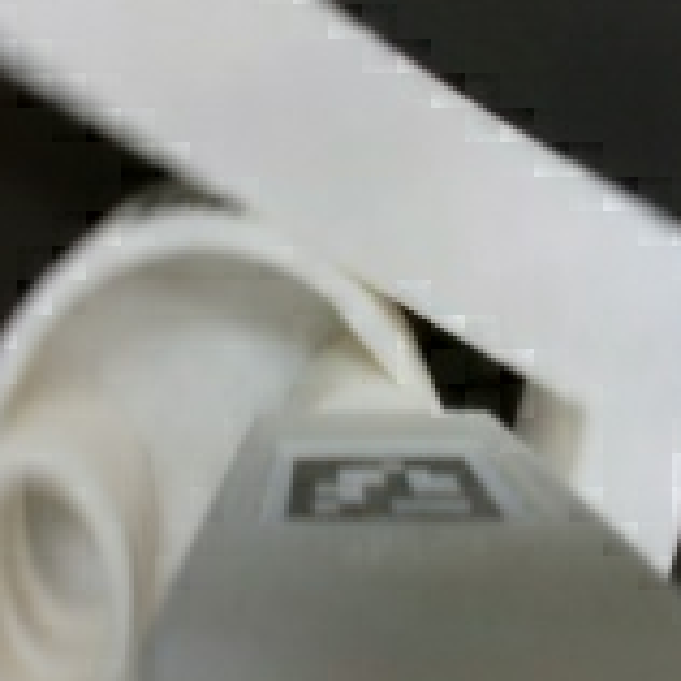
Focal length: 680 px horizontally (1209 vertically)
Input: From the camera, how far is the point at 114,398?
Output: 132 millimeters
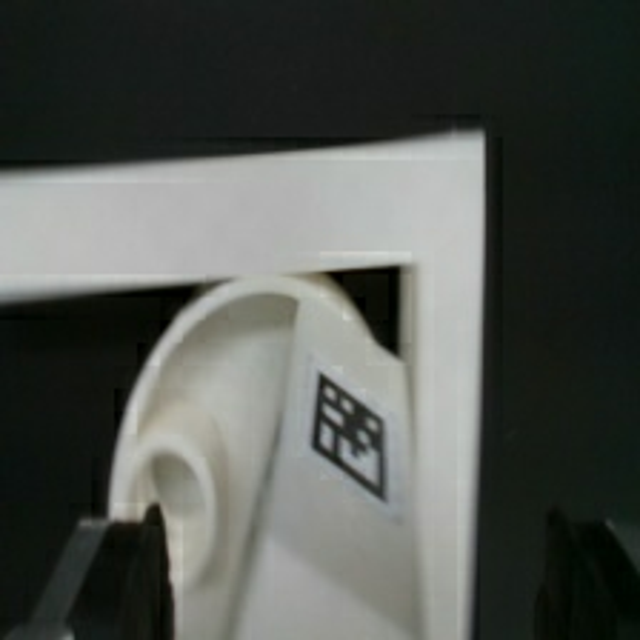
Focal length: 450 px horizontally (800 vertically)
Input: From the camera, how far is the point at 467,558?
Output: 156 millimeters
